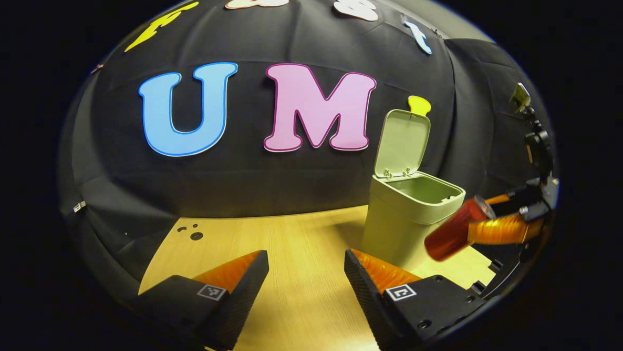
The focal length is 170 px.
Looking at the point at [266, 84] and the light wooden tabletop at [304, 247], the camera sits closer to the point at [266, 84].
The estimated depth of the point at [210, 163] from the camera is 16.6 inches.
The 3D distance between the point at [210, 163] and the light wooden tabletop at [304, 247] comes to 15.8 inches.
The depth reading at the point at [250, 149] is 17.3 inches.
